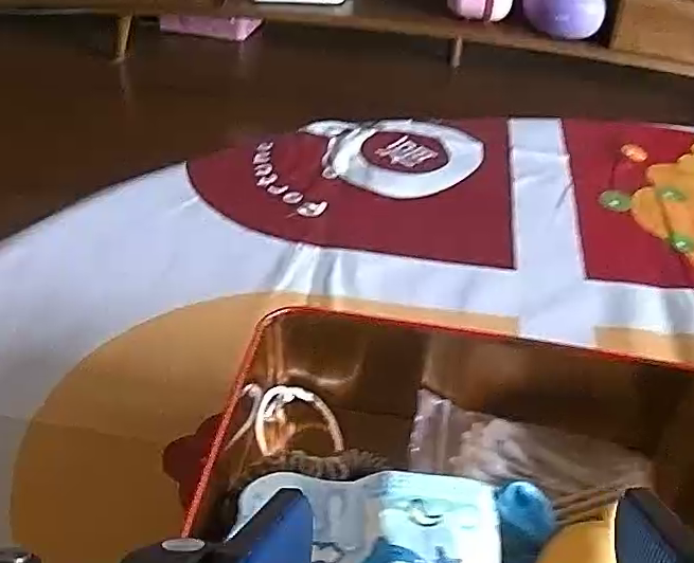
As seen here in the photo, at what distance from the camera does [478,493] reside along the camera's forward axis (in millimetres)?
252

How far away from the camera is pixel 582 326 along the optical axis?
397 mm

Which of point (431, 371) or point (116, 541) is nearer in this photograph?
point (116, 541)

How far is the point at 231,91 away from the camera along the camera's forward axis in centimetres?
168.4

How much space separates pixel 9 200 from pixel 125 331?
3.691ft

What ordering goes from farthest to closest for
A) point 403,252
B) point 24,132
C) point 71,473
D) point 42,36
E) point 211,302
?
point 42,36
point 24,132
point 403,252
point 211,302
point 71,473

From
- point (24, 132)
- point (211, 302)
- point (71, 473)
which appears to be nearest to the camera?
point (71, 473)

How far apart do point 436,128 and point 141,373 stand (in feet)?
0.970

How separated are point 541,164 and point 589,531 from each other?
0.333 meters

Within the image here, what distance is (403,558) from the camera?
0.747 feet

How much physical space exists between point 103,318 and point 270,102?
4.351ft

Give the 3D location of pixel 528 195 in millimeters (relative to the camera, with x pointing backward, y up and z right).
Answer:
(-495, 56, 114)

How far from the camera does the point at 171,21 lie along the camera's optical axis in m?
1.887

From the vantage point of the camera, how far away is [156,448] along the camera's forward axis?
324 mm

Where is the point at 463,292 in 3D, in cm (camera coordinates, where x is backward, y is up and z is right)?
(-41.7, -0.6, 6.1)

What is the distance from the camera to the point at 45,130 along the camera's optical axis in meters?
1.549

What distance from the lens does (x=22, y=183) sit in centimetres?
140.2

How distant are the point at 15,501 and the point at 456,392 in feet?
0.617

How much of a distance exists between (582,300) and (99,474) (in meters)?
0.261

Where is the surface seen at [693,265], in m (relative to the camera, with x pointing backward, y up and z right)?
(-0.446, 0.011, 0.207)

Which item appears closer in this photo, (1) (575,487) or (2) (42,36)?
(1) (575,487)

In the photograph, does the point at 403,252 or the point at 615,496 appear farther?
the point at 403,252

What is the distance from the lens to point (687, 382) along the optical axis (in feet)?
0.936
